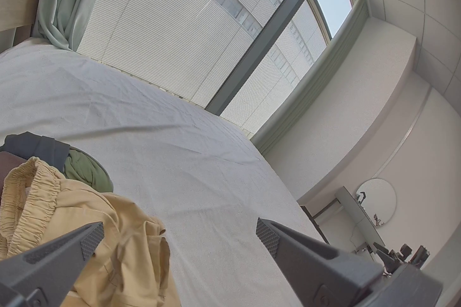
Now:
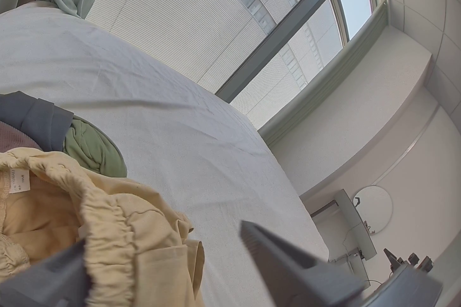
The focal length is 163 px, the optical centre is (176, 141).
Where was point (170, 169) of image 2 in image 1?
[152, 184]
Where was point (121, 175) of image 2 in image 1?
[107, 191]
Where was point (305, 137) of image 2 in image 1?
[299, 139]
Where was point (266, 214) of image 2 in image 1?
[250, 219]
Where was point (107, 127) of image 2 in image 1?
[98, 153]
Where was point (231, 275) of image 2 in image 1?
[208, 272]
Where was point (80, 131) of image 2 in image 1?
[75, 159]
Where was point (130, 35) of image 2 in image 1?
[119, 62]
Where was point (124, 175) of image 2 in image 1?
[110, 190]
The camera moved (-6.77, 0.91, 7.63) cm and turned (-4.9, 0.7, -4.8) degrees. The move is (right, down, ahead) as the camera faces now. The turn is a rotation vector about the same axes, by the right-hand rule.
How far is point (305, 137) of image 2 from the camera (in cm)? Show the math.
In image 1: (299, 139)
Lens distortion: too large to triangulate
Estimated depth ≈ 171.2 cm
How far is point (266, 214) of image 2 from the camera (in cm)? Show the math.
In image 1: (250, 219)
Lens distortion: too large to triangulate
Estimated depth ≈ 51.5 cm
